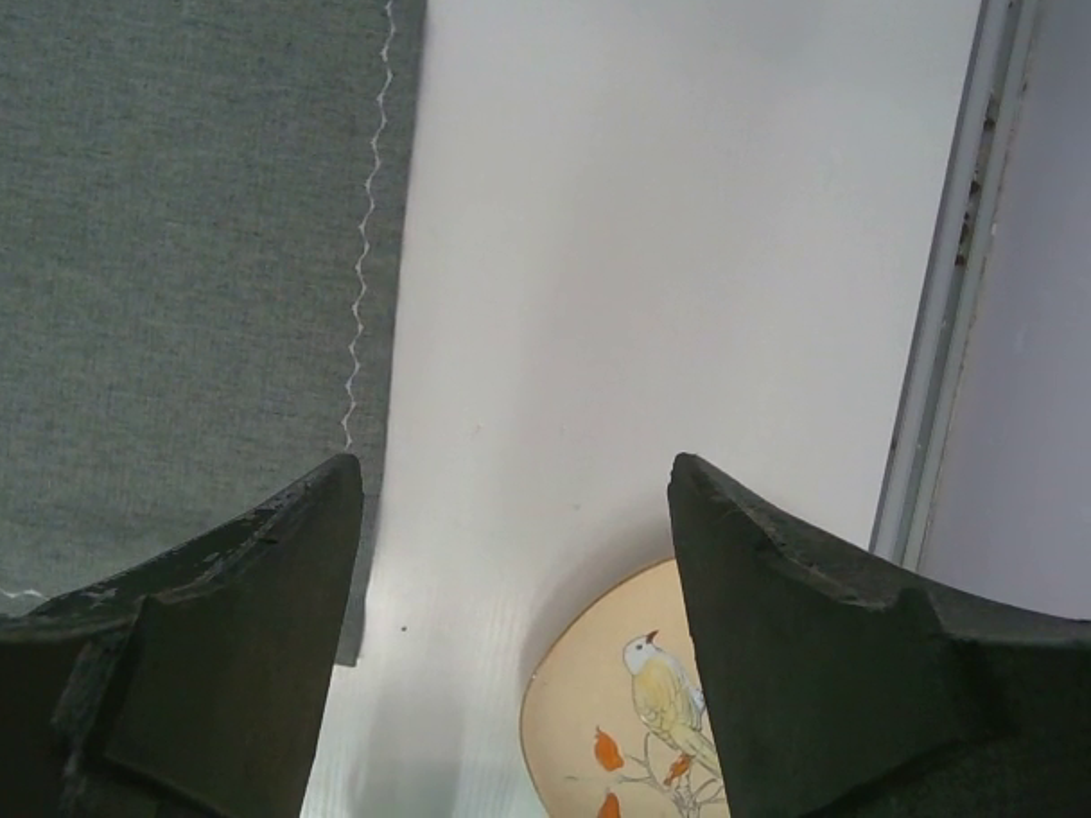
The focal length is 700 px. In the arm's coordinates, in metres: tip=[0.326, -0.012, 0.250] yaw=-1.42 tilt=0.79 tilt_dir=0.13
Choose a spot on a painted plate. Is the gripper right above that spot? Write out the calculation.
Painted plate: pixel (614, 720)
Going straight down, the gripper lands at: (503, 373)
Offset right in the image ~ 0.065 m
Offset up in the image ~ -0.203 m
Image right, in the arm's axes = (cos(yaw), sin(yaw)) = (cos(-1.42), sin(-1.42)) = (0.150, -0.989)
Image up, in the arm's axes = (-sin(yaw), cos(yaw)) = (0.989, 0.150)
Move = offset right * image right + offset up * image up = 0.065 * (0.150, -0.989) + (-0.203) * (0.989, 0.150) = (-0.191, -0.095) m
Target = tip + move = (0.326, -0.012) + (-0.191, -0.095) = (0.135, -0.107) m
Distance to move = sqrt((-0.191)**2 + (-0.095)**2) = 0.213 m
Lined up (within 0.02 m)? 0.213 >= 0.02, so no
